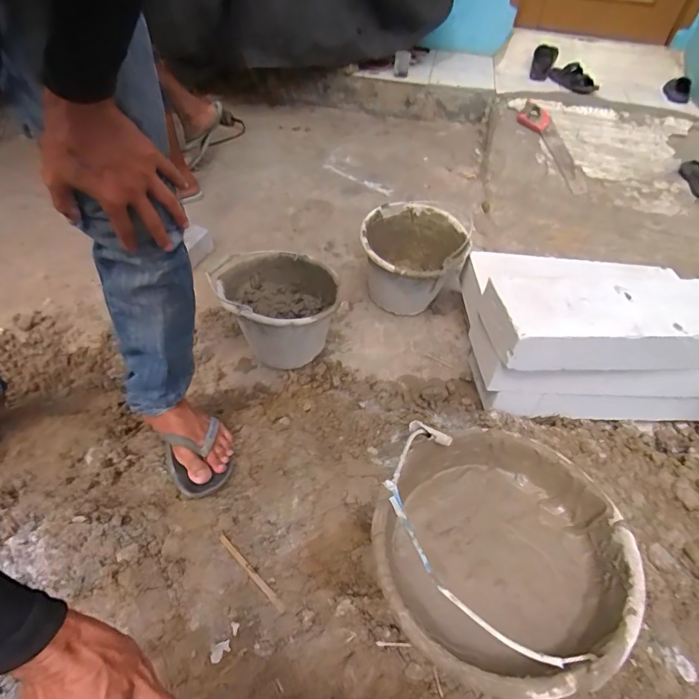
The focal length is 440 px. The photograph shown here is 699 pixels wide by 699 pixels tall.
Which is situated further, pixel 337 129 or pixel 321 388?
pixel 337 129

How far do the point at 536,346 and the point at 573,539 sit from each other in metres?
0.367

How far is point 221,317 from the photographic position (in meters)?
1.156

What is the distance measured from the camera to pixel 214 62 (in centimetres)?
167.1

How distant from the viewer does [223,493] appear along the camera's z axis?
739 millimetres

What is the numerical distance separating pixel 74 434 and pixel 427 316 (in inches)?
34.45

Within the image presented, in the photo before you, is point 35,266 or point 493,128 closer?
point 35,266

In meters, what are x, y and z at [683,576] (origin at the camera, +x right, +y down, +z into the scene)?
(0.520, 0.353, 0.679)

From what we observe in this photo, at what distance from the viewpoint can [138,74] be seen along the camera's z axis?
460 mm

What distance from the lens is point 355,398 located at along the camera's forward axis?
99.3 centimetres

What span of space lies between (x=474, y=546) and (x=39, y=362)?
3.444ft

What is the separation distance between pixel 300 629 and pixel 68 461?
1.605ft

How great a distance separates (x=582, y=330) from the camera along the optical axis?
2.661 feet

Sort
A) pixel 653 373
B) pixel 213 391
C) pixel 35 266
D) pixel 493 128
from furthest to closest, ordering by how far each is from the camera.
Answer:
pixel 493 128, pixel 35 266, pixel 213 391, pixel 653 373

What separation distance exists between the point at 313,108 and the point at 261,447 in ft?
4.877

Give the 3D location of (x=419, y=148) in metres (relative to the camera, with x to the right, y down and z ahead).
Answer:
(0.265, -0.765, 1.662)

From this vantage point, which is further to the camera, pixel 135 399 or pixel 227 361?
pixel 227 361

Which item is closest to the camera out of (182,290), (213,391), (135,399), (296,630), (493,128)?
(296,630)

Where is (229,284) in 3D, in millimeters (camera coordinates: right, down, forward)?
(-282, -153, 1021)

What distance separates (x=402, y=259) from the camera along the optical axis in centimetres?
128.2

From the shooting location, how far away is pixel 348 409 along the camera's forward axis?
0.952m

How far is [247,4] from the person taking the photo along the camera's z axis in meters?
1.557

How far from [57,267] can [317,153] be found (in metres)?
0.944
